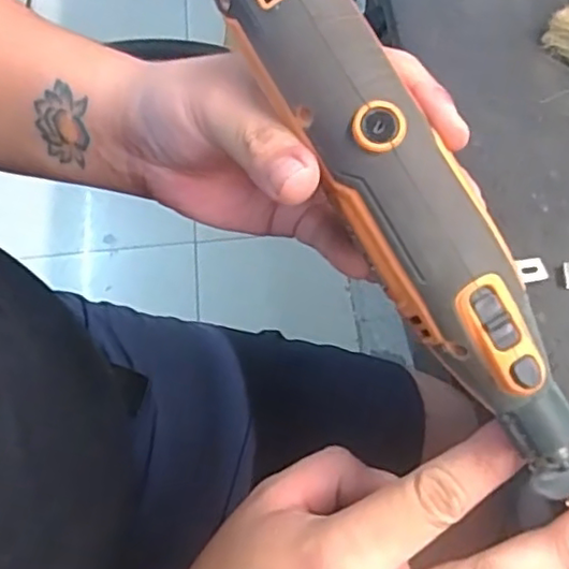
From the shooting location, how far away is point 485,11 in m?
0.35

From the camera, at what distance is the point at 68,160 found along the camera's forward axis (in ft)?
1.12

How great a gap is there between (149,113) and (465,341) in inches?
6.60

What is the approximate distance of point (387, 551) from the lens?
0.25 m

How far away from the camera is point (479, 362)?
23.2 centimetres

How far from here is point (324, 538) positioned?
0.850 ft

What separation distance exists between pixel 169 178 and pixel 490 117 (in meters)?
0.16

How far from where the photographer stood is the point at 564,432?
9.32 inches

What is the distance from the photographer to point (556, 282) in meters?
0.29

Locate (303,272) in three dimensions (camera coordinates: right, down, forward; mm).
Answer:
(34, -25, 1105)

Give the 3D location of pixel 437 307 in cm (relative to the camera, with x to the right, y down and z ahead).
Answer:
(5.4, 0.7, 23.0)

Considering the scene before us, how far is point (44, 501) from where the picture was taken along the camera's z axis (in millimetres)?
309

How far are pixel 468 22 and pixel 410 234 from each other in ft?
0.60

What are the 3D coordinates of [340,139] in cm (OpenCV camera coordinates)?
(2.1, -5.2, 23.1)

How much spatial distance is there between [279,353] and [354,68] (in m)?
0.34

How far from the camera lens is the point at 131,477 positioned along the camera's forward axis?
39.4 cm
